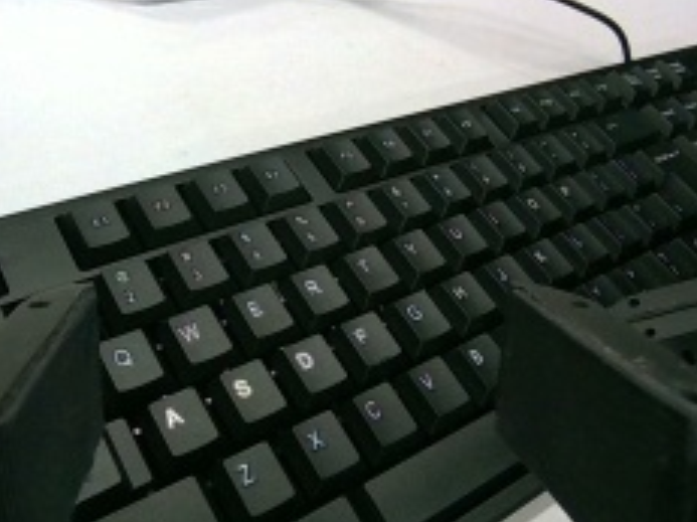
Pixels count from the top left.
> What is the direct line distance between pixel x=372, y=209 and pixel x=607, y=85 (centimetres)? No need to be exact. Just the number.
15
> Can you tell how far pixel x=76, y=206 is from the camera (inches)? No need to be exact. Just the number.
7
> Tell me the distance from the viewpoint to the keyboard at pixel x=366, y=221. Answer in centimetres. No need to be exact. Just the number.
20
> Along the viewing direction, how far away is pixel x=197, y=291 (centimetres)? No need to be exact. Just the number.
17
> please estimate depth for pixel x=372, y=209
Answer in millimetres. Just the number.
207
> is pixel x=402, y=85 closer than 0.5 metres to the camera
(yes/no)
Yes.
